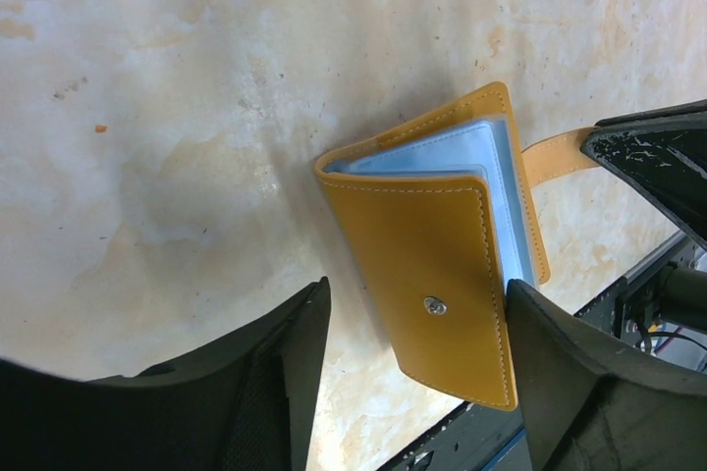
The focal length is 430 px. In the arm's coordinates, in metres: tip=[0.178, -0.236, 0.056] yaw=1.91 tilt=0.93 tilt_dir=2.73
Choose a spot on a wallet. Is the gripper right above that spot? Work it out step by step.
Wallet: pixel (428, 185)
Going straight down, the gripper lands at: (386, 278)
Gap right in the picture: about -0.008 m, ignoring height (the point only appears right of the landing spot because of the viewpoint)
Gap up in the picture: about 0.039 m
Picture right, in the arm's axes = (cos(yaw), sin(yaw)) = (cos(1.91), sin(1.91)) = (-0.333, 0.943)
Picture up, in the arm's axes = (-sin(yaw), cos(yaw)) = (-0.943, -0.333)
Move = gap right * picture right + gap up * picture up = -0.008 * (-0.333, 0.943) + 0.039 * (-0.943, -0.333) = (-0.034, -0.021) m
New position = tip + move = (0.178, -0.236) + (-0.034, -0.021) = (0.144, -0.257) m
Distance to move = sqrt((-0.034)^2 + (-0.021)^2) = 0.040 m
Lined up (within 0.02 m)? 0.040 >= 0.02, so no
